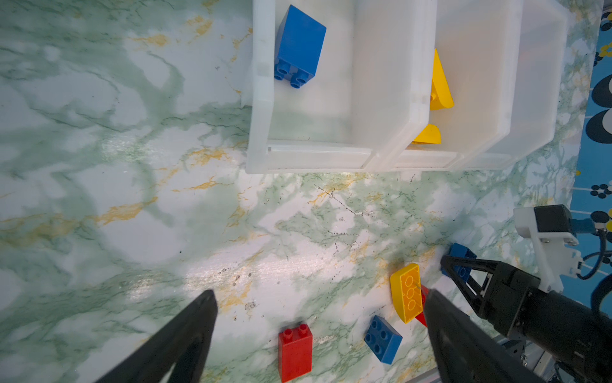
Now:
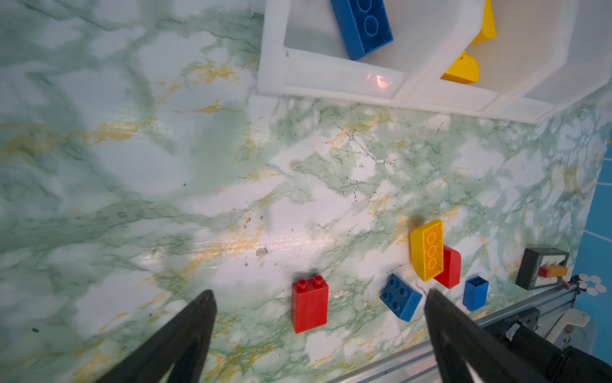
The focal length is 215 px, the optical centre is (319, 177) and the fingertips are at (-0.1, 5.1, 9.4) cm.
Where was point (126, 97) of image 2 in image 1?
[133, 183]
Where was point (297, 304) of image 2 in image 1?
[283, 353]
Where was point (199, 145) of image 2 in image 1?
[194, 217]
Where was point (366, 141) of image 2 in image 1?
[345, 197]
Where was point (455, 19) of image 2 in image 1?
[405, 117]
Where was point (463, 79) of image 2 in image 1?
[427, 143]
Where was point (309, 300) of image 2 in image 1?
[294, 349]
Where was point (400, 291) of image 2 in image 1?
[382, 334]
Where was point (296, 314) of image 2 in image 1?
[282, 363]
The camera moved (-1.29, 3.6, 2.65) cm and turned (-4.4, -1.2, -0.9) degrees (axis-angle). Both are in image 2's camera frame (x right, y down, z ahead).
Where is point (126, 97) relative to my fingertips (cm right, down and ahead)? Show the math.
Same point in image 1: (133, 183)
Lens distortion: small, but non-square pixels can throw off triangulation
Depth by eye ≈ 13.3 cm
Right of the camera ≈ -12.0 cm
Down from the camera ≈ -4.6 cm
From the fingertips = (right, down, depth) − fingertips = (-12.0, -4.6, 13.3) − (-0.1, 5.1, 9.4) = (-11.9, -9.7, 3.9) cm
Would the fingertips close on that exact spot? no
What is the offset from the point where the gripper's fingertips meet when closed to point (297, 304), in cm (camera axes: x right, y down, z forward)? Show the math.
Same point in image 1: (283, 353)
Lens distortion: small, but non-square pixels can throw off triangulation
Depth by eye ≈ 19.2 cm
Right of the camera ≈ -2.0 cm
Down from the camera ≈ 10.6 cm
From the fingertips = (right, down, depth) − fingertips = (-2.0, 10.6, 19.2) − (-0.1, 5.1, 9.4) = (-1.9, 5.5, 9.8) cm
Would the fingertips close on that exact spot? no
